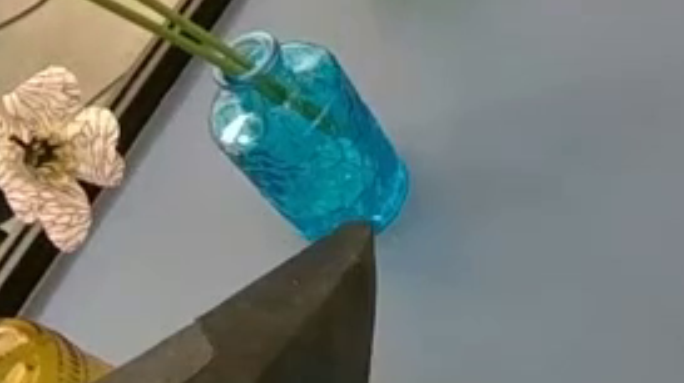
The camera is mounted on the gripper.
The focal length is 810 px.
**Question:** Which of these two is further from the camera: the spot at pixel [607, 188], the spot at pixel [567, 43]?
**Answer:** the spot at pixel [567, 43]

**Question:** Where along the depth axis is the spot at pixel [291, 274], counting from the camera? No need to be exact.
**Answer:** roughly 90 millimeters

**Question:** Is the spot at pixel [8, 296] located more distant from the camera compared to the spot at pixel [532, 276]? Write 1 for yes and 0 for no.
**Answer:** 1

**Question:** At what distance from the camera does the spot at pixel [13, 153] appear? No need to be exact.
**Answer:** roughly 263 millimeters

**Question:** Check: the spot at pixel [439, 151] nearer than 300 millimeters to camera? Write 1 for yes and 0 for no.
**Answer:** 0

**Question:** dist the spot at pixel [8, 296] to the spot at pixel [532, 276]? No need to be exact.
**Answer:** roughly 285 millimeters

